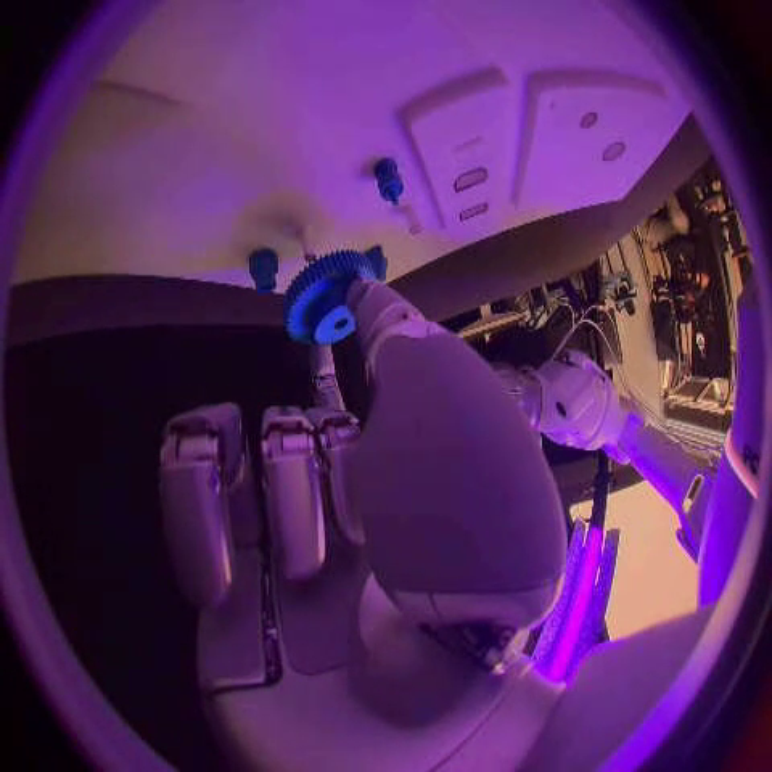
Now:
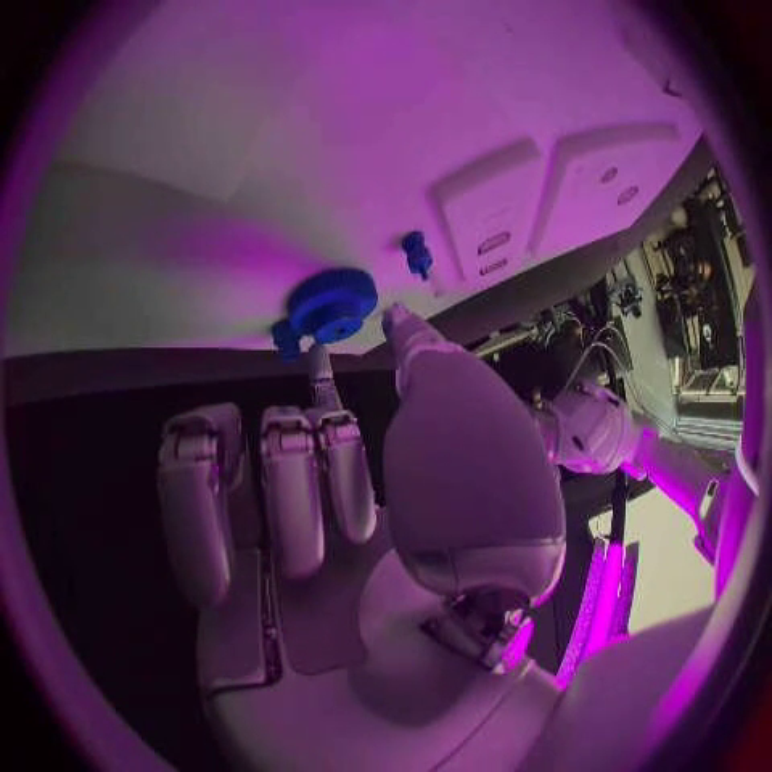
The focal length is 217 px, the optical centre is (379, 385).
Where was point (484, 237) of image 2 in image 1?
[460, 171]
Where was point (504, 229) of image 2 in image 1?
[480, 165]
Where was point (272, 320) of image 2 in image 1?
[249, 250]
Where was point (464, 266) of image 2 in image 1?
[440, 204]
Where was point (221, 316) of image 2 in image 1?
[199, 240]
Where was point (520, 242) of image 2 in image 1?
[499, 186]
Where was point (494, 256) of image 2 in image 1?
[472, 197]
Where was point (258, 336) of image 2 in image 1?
[236, 268]
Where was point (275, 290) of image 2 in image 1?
[251, 214]
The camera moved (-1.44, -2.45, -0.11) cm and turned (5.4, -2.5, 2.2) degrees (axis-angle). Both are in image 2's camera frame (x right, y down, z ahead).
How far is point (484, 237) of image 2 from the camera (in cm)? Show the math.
Same point in image 1: (460, 171)
Lens distortion: too large to triangulate
Depth by eye ~ 11.2 cm
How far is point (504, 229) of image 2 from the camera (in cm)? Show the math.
Same point in image 1: (480, 165)
Lens distortion: too large to triangulate
Depth by eye ~ 10.8 cm
